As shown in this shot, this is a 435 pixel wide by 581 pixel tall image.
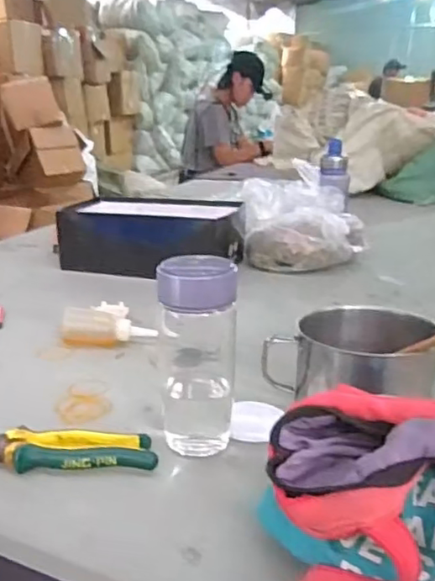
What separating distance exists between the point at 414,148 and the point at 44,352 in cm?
136.6

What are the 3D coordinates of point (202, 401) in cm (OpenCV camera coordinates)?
(-1.4, 10.3, 54.3)

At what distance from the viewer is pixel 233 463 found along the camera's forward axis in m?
0.53

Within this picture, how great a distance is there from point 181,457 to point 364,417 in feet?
0.66

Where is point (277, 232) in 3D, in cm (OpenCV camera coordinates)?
(10.5, -10.3, 111.4)

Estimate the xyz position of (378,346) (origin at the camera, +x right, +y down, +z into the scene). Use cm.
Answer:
(16.5, 6.1, 64.0)

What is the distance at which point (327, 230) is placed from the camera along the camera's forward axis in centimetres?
108.0

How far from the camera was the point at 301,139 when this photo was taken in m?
1.83

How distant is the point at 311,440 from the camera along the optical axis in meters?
0.39

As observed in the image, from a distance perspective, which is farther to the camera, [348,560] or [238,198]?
[238,198]

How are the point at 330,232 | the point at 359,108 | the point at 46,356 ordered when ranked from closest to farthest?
the point at 46,356, the point at 330,232, the point at 359,108

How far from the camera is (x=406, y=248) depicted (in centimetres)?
121.6

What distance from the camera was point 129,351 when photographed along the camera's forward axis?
76.1 centimetres

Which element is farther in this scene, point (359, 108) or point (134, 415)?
point (359, 108)

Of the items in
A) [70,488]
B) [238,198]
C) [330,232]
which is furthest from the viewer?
[238,198]

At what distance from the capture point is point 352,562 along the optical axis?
34.9 centimetres

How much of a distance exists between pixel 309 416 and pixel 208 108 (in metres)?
2.41

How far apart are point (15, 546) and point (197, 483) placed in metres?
0.16

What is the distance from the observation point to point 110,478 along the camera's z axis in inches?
19.10

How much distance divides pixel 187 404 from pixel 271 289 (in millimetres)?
467

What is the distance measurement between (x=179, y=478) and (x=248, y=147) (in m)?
2.39

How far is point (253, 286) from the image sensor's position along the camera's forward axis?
3.266ft
